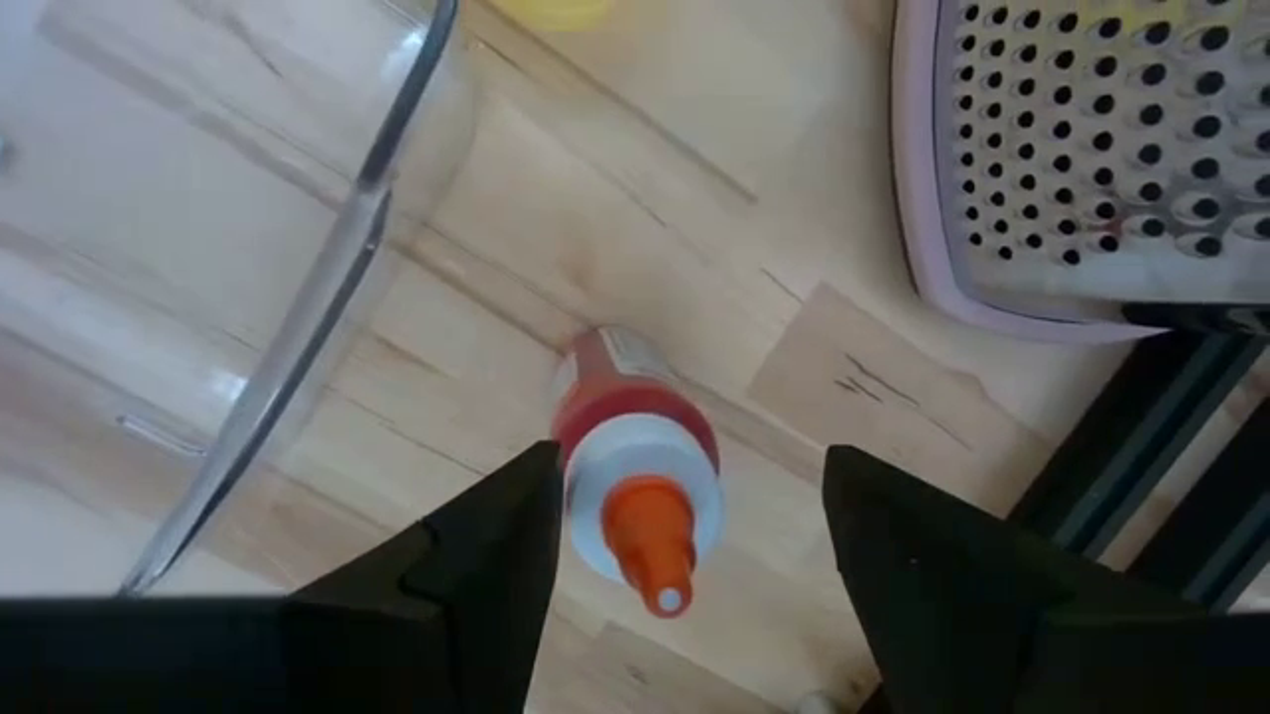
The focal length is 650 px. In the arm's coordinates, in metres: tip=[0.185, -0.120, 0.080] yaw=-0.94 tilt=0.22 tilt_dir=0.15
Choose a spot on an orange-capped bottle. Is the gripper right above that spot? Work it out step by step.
Orange-capped bottle: at (634, 471)
Spot straight below the gripper: (699, 470)
Offset right in the picture ≈ -0.011 m
Offset up in the picture ≈ 0.000 m
Picture right, in the arm's axes = (cos(yaw), sin(yaw)) = (cos(-0.94), sin(-0.94)) = (0.590, -0.808)
Picture up, in the arm's axes = (-sin(yaw), cos(yaw)) = (0.808, 0.590)
Move = offset right * picture right + offset up * picture up = -0.011 * (0.590, -0.808) + 0.000 * (0.808, 0.590) = (-0.006, 0.009) m
Goal = tip + move = (0.185, -0.120) + (-0.006, 0.009) = (0.179, -0.111) m
Distance to move = sqrt((-0.006)^2 + 0.009^2) = 0.011 m
Lined up (within 0.02 m)? 0.011 < 0.02, so yes
